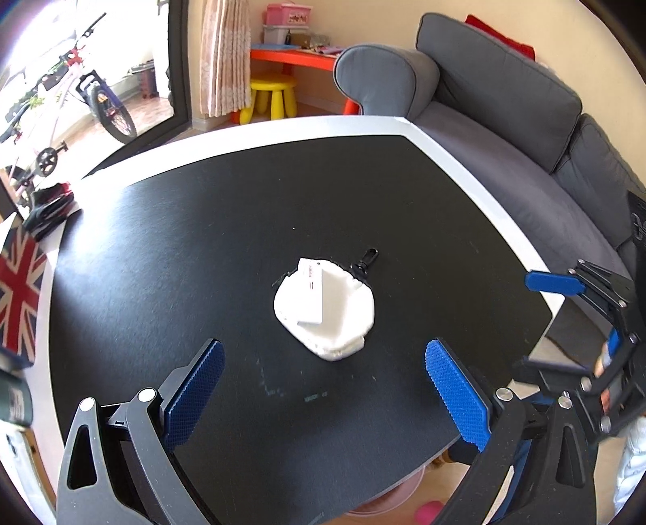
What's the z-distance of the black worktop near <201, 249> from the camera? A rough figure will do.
23 cm
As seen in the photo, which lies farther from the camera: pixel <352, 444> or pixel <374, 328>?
pixel <374, 328>
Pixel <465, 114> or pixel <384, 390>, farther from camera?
pixel <465, 114>
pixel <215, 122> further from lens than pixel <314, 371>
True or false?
true
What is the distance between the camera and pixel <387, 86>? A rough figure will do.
49 cm
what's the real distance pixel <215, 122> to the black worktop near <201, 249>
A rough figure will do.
129 cm
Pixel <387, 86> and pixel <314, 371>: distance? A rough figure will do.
63 cm
